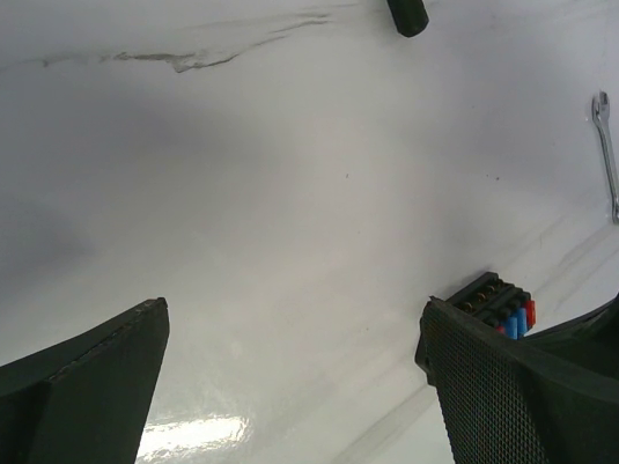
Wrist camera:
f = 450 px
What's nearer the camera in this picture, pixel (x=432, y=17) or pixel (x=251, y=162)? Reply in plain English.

Closer: pixel (x=251, y=162)

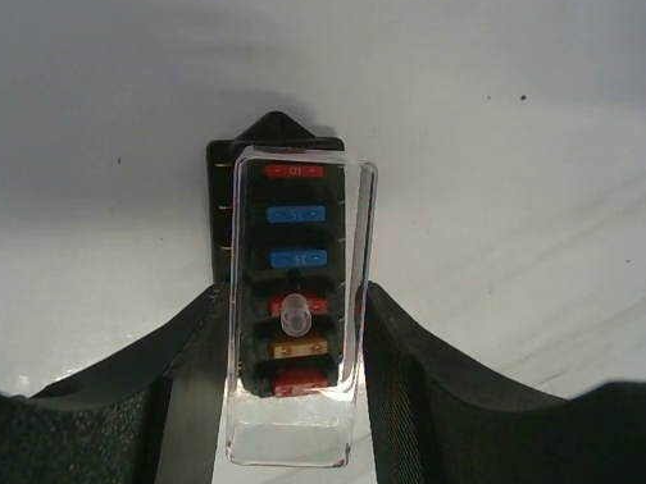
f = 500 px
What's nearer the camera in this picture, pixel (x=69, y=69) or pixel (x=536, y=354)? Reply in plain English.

Closer: pixel (x=69, y=69)

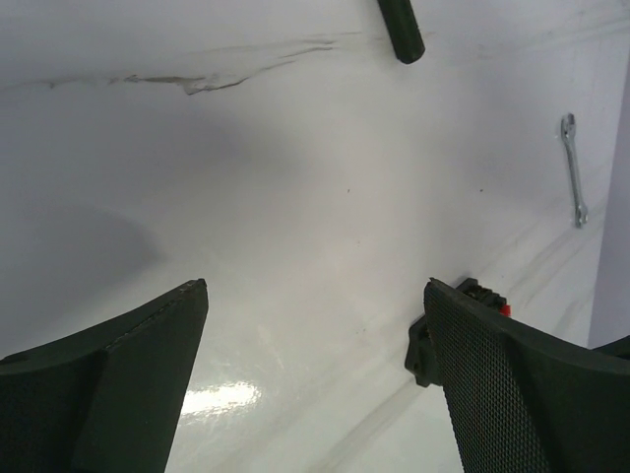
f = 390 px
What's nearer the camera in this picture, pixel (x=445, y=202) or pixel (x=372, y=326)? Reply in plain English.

Closer: pixel (x=372, y=326)

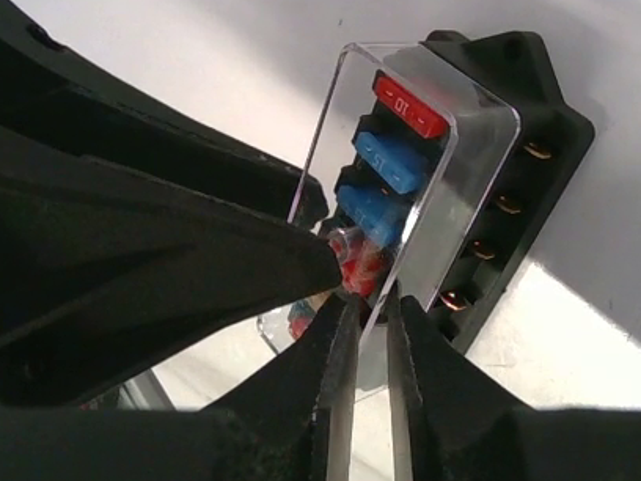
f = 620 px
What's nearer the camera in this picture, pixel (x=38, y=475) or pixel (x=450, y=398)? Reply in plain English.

Closer: pixel (x=38, y=475)

